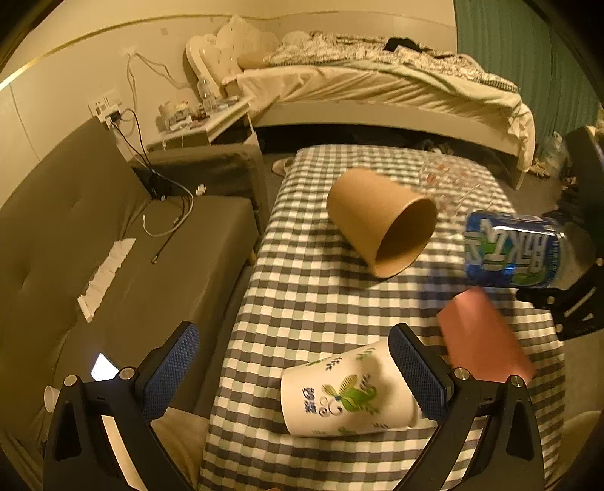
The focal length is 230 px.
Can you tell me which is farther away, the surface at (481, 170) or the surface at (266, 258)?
surface at (481, 170)
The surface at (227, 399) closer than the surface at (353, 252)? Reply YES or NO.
YES
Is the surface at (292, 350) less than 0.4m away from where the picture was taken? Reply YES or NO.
YES
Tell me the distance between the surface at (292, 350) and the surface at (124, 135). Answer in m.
1.115
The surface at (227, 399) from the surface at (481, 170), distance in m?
0.541
